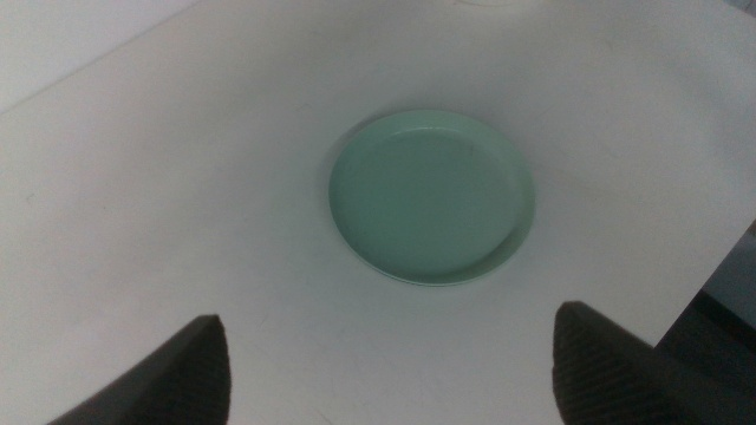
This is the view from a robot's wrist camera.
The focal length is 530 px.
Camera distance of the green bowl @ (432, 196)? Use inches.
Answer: Roughly 19.7 in.
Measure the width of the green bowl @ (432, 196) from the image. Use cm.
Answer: My estimate is 18.7 cm.
